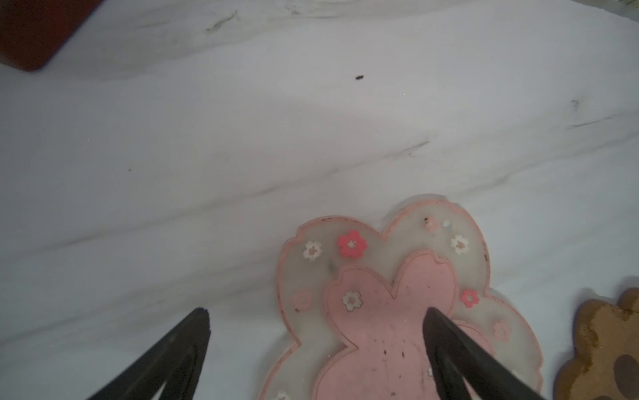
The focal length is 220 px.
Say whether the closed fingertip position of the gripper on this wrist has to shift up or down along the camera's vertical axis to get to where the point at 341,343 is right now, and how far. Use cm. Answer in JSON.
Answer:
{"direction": "down", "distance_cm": 1.9}

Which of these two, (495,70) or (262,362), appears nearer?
(262,362)

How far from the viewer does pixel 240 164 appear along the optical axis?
119mm

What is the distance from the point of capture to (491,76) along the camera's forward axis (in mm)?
148

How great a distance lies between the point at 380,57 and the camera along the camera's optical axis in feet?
0.454

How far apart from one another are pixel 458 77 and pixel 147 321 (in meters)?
0.215

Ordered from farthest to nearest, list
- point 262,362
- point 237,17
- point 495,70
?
point 495,70 → point 237,17 → point 262,362

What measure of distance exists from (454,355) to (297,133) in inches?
4.41

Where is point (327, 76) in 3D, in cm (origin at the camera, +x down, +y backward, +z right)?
(-6.5, -13.2, 0.7)

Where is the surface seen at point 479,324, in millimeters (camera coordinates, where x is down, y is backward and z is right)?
(67, -125, 91)

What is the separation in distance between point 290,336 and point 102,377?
0.274ft

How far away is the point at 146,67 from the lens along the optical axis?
0.389 feet

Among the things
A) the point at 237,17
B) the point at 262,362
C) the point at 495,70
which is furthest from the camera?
the point at 495,70

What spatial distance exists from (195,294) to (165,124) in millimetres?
82

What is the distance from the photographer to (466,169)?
5.39 inches

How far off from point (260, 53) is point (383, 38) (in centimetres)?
7.7

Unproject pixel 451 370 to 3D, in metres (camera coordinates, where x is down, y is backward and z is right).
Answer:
(0.059, -0.081, 0.049)

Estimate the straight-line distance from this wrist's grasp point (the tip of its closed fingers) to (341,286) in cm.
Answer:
2.7

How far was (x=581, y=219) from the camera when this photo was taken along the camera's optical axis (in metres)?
0.144

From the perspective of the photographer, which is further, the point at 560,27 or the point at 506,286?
the point at 560,27

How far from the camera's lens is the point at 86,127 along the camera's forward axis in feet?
0.364

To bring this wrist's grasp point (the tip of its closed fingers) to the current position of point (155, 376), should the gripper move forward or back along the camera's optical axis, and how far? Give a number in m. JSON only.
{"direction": "back", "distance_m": 0.029}

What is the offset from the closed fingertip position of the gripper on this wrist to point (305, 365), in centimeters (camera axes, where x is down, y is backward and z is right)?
(2.7, -1.6, -0.5)

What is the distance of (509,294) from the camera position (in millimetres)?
130

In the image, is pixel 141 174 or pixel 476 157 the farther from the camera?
pixel 476 157

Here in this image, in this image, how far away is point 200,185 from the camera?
0.377 ft
